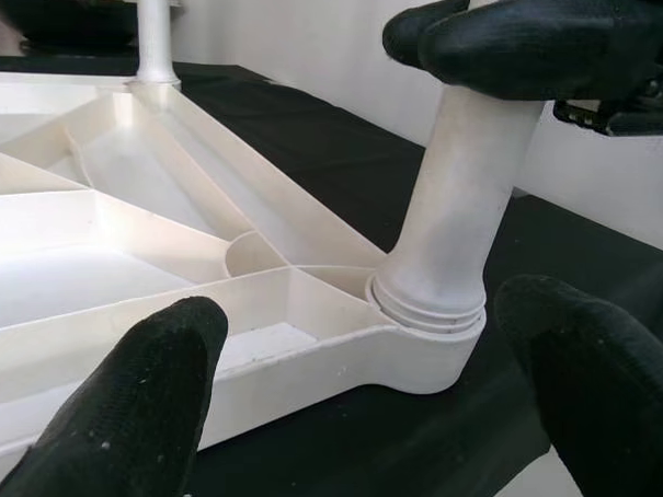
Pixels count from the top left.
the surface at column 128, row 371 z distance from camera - 6.6cm
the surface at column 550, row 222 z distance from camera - 41.8cm
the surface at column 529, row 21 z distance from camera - 11.3cm
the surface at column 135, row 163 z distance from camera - 37.8cm
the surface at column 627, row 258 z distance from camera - 37.8cm
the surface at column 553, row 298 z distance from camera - 8.3cm
